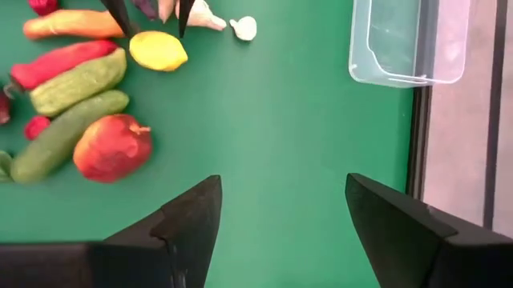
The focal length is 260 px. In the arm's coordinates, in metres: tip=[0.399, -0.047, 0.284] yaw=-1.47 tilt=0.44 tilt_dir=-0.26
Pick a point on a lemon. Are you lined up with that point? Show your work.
Lemon: pixel (157, 51)
Where the gripper would land: (231, 166)
Offset right in the image ≈ -0.098 m
Offset up in the image ≈ 0.147 m
Image right, in the arm's axes = (cos(yaw), sin(yaw)) = (cos(-1.47), sin(-1.47)) = (0.101, -0.995)
Image up, in the arm's axes = (-sin(yaw), cos(yaw)) = (0.995, 0.101)
Move = offset right × image right + offset up × image up = -0.098 × (0.101, -0.995) + 0.147 × (0.995, 0.101) = (0.136, 0.112) m
Goal = tip + move = (0.399, -0.047) + (0.136, 0.112) = (0.535, 0.065) m
Distance to move = √(0.136² + 0.112²) = 0.176 m
Lined up (within 0.02 m)? 0.176 ≥ 0.02, so no
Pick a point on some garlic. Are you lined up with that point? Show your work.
Garlic: pixel (244, 26)
Where the gripper would land: (231, 166)
Offset right in the image ≈ 0.017 m
Offset up in the image ≈ 0.203 m
Image right, in the arm's axes = (cos(yaw), sin(yaw)) = (cos(-1.47), sin(-1.47)) = (0.101, -0.995)
Image up, in the arm's axes = (-sin(yaw), cos(yaw)) = (0.995, 0.101)
Move = offset right × image right + offset up × image up = 0.017 × (0.101, -0.995) + 0.203 × (0.995, 0.101) = (0.204, 0.004) m
Goal = tip + move = (0.399, -0.047) + (0.204, 0.004) = (0.603, -0.043) m
Distance to move = √(0.204² + 0.004²) = 0.204 m
Lined up (within 0.02 m)? 0.204 ≥ 0.02, so no
